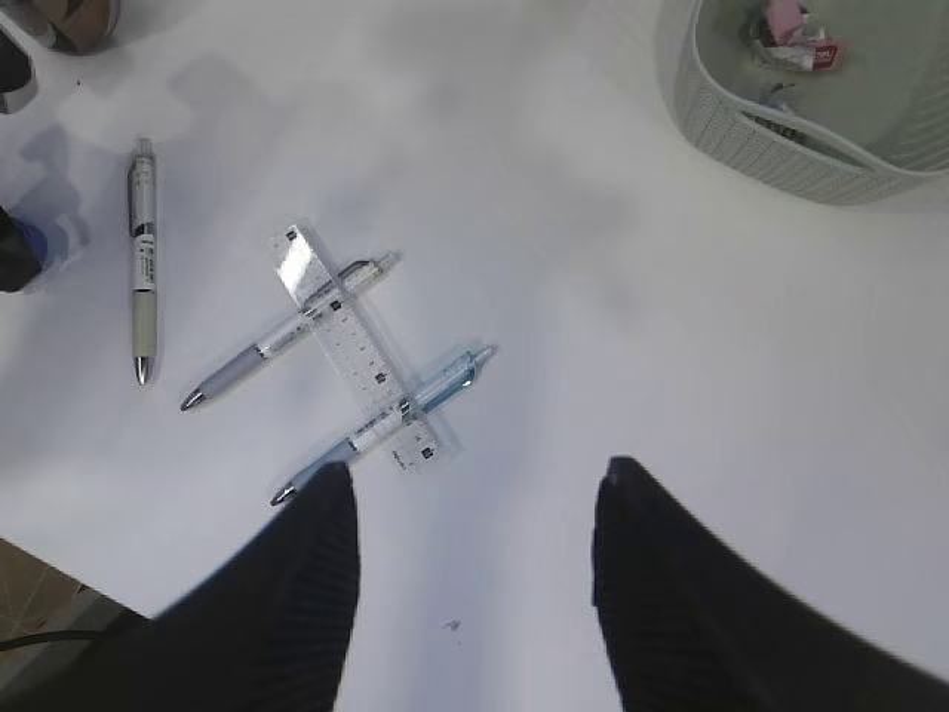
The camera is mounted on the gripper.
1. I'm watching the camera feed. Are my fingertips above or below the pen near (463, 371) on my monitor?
below
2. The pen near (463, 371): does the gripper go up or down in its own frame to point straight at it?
down
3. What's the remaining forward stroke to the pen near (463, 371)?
0.267 m
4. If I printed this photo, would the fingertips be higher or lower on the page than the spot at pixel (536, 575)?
higher
